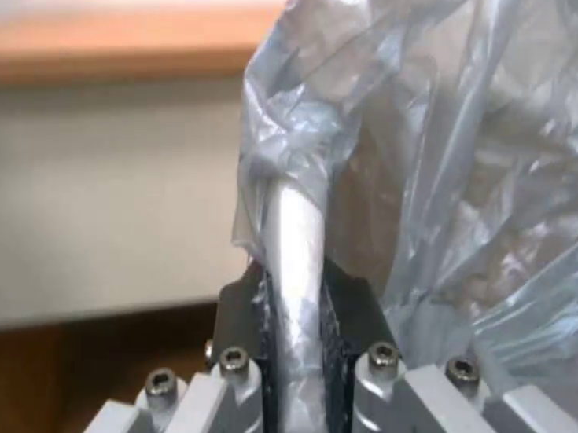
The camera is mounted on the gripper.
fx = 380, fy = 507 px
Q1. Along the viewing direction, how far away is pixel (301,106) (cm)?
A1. 14.3

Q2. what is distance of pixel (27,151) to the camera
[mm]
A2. 262

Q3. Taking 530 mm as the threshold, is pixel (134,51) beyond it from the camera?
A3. no

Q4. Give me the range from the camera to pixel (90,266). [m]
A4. 0.300

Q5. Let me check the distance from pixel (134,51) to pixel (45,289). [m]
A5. 0.166

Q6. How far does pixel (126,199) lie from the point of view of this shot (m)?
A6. 0.291

